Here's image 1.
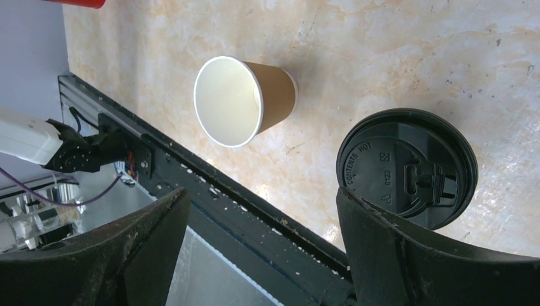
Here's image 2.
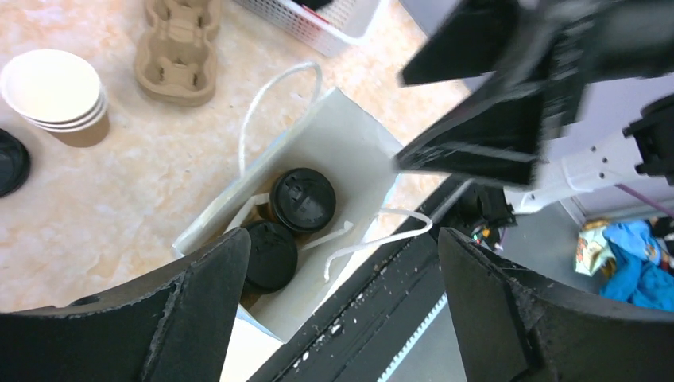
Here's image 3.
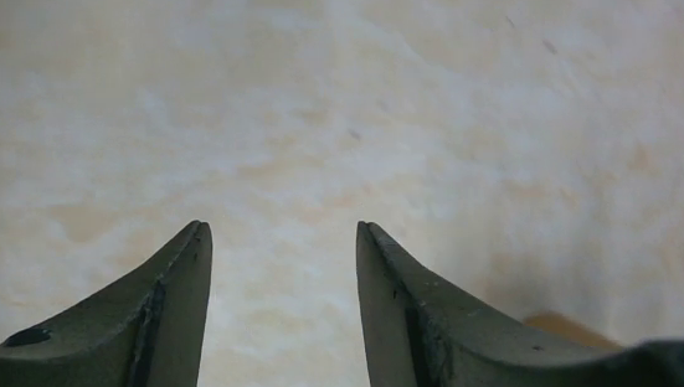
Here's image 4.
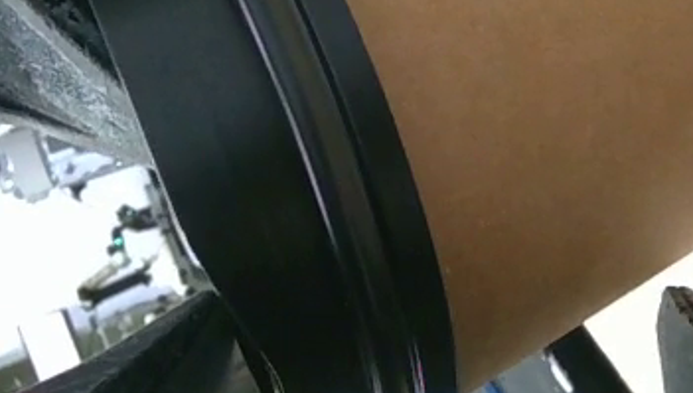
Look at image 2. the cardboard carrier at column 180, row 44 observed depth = 0.502 metres.
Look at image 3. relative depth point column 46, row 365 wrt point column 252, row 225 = -0.276 metres.
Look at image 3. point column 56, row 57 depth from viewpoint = 0.277 metres.
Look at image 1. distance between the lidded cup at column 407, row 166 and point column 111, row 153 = 0.535 metres.
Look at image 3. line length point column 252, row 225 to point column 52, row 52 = 0.149 metres.
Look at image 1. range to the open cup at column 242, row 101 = 0.332 metres.
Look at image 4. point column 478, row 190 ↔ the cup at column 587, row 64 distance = 0.020 metres.
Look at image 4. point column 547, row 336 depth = 0.113 metres.
